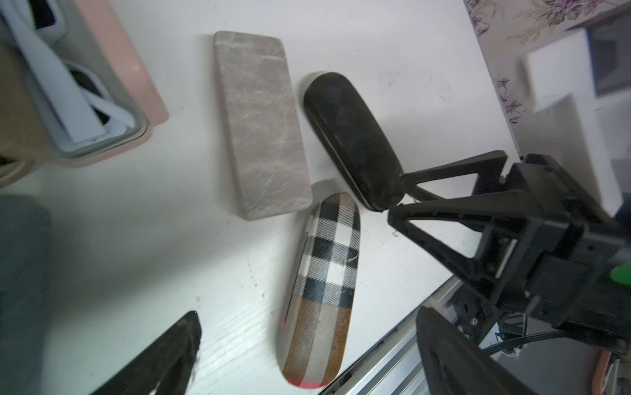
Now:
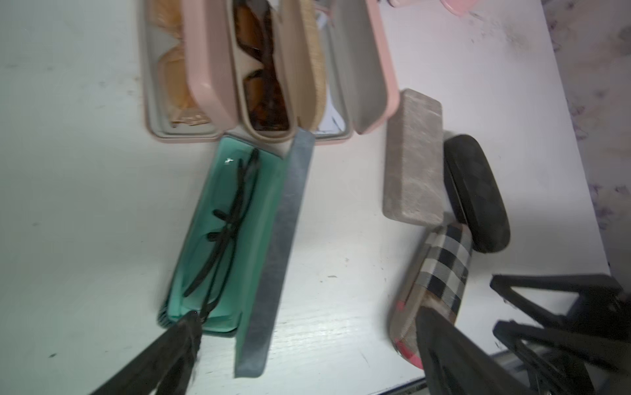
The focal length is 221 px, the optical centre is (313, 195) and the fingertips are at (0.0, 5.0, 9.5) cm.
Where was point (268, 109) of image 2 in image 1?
out of view
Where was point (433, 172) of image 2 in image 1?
[285, 142]
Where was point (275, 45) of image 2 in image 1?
out of view
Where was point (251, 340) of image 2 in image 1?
out of view
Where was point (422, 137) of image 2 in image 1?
[257, 98]
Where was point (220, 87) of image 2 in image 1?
out of view
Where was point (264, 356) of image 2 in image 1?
out of view
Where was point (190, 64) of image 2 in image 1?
out of view
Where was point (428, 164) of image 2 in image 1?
[274, 133]
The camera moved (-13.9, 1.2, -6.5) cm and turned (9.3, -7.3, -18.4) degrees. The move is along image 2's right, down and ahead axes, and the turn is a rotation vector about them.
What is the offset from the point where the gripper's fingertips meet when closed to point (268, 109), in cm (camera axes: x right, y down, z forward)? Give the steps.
In image 1: out of view, so can't triangulate
Depth by eye ~ 22.9 cm
Right of the camera ~ -4.7 cm
Down from the camera ~ -8.3 cm
From the fingertips = (right, down, depth) - fingertips = (-4.7, -8.3, 22.9) - (0.0, 5.0, 9.5) = (-4.7, -13.3, 13.4) cm
If I closed now, would that point be between the fingertips? no
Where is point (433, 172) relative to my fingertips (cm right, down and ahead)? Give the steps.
In image 1: (285, 142)
Lens distortion: small
With the camera's turn undone = (285, 142) rotated by (-9.3, 7.3, 18.4) degrees = (325, 177)
Shift in x = 325 - 433 = -108 px
Pixels from centre = 325 - 313 = 12 px
Depth = (focal length * move right - pixels from centre * move ahead) / shift = (221 * (-13.9) - 12 * (-6.5)) / (-108) = (-3071.9 - (-78)) / (-108) = -2993.9 / (-108) = 27.7 cm
Right of the camera ~ 15.1 cm
Down from the camera ~ -2.6 cm
From the fingertips = (right, down, depth) - fingertips = (15.1, -2.6, 27.7) - (0.0, 5.0, 9.5) = (15.1, -7.6, 18.2) cm
If I closed now, would that point be between the fingertips? no
